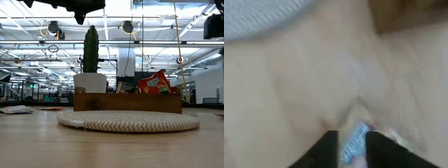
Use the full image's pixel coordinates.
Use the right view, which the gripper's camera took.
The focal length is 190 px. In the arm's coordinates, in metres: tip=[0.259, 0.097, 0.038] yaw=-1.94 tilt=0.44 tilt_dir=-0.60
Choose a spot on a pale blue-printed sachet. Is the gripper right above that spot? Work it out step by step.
Pale blue-printed sachet: at (354, 139)
Going straight down, the gripper lands at: (338, 128)
Error right in the image ~ 0.013 m
Error up in the image ~ -0.010 m
Image right, in the arm's axes = (cos(yaw), sin(yaw)) = (cos(-1.94), sin(-1.94)) = (-0.361, -0.933)
Image up, in the arm's axes = (-sin(yaw), cos(yaw)) = (0.933, -0.361)
Move = error right * image right + error up * image up = 0.013 * (-0.361, -0.933) + (-0.010) * (0.933, -0.361) = (-0.014, -0.009) m
New position = tip + move = (0.259, 0.097) + (-0.014, -0.009) = (0.245, 0.088) m
Length of the move = sqrt((-0.014)**2 + (-0.009)**2) = 0.017 m
Lined up (within 0.02 m)? 0.017 < 0.02, so yes
